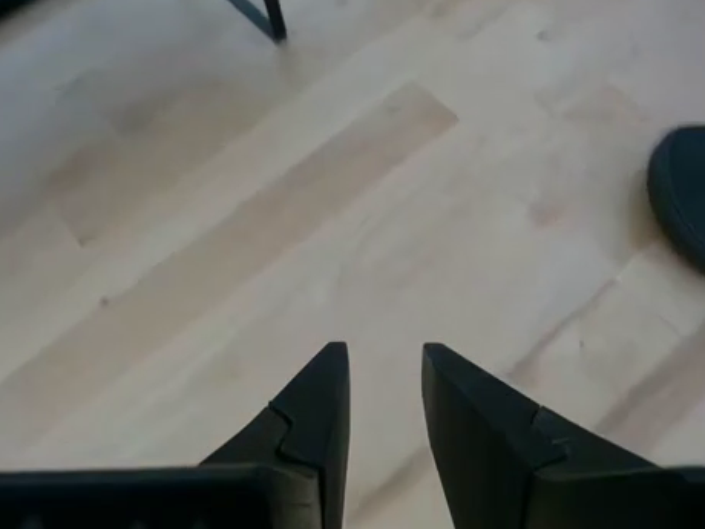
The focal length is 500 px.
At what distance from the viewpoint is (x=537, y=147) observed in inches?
12.94

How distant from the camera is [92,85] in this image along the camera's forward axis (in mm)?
386

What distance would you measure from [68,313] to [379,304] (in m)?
0.20

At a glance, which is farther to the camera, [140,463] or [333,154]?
[333,154]

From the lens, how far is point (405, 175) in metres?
0.33

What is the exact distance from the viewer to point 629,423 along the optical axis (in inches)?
10.04

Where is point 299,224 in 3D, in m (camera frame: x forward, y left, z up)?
(0.319, 0.034, 0.026)

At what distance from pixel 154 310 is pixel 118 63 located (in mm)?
220

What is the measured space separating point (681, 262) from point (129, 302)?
0.33 meters

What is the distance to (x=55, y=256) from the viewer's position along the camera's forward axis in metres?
0.32

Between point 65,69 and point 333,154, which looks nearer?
point 333,154

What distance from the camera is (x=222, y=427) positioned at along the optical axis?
27.0cm

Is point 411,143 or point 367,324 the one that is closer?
point 367,324

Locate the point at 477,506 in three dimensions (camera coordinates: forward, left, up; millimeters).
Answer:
(74, -19, -36)

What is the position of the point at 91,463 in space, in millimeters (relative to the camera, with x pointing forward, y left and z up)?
(267, 145, -110)

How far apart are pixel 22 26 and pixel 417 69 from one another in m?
0.34

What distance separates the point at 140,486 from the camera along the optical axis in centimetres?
3.4

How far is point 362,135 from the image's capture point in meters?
0.34

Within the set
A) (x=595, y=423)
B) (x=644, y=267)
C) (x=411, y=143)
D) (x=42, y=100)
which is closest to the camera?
(x=595, y=423)

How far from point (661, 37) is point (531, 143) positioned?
5.27 inches

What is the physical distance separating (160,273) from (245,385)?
95 mm

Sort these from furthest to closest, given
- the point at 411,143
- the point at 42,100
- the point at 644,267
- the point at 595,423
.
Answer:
the point at 42,100 > the point at 411,143 > the point at 644,267 > the point at 595,423

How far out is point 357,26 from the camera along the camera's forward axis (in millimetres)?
389
